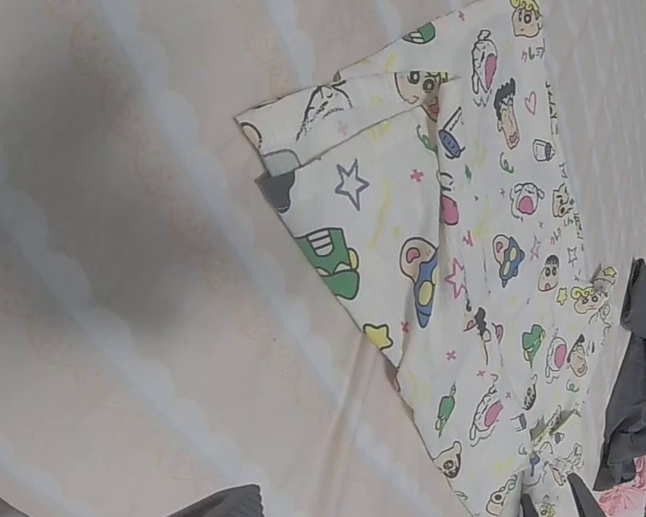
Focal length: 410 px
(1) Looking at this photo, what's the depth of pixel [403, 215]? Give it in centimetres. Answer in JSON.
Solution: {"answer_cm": 24.5}
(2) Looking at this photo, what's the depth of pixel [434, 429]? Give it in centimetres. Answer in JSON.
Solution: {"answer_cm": 29.3}
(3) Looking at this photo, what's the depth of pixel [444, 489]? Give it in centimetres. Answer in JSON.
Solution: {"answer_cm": 32.7}
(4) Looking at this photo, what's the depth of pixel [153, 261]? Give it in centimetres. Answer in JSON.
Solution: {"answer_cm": 18.8}
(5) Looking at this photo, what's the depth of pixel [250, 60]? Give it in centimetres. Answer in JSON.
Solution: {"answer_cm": 20.3}
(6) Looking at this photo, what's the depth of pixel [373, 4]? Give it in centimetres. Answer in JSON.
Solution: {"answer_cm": 24.0}
